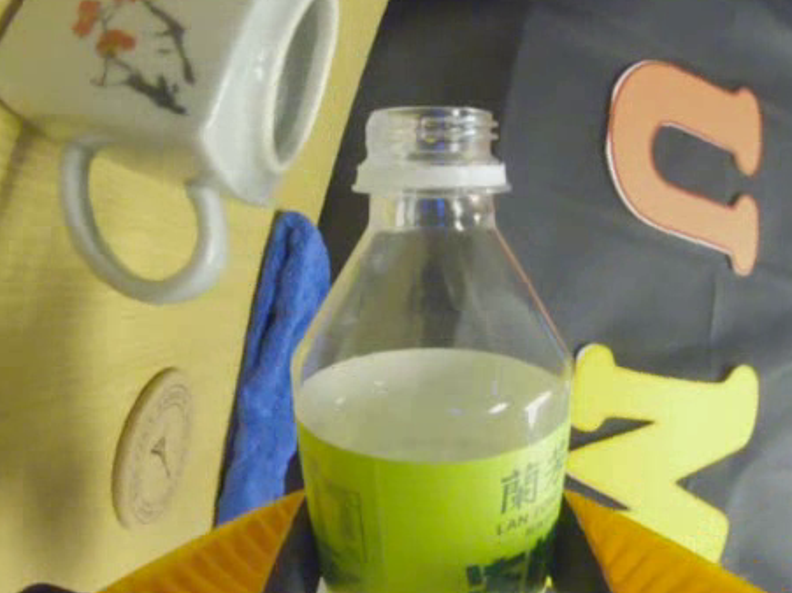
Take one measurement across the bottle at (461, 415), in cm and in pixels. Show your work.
Real size ≈ 5.2 cm
Opposite edges: (297, 415), (568, 415)
Size in pixels = 568 - 297 = 271 px
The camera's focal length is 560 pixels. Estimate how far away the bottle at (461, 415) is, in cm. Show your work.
Distance = focal length × real size / size in pixels = 560 × 5.2 / 271 = 10.7 cm
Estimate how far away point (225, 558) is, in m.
0.096
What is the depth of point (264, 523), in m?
0.114
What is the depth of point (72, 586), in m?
0.163
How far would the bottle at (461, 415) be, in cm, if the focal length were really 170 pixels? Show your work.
Distance = focal length × real size / size in pixels = 170 × 5.2 / 271 = 3.3 cm
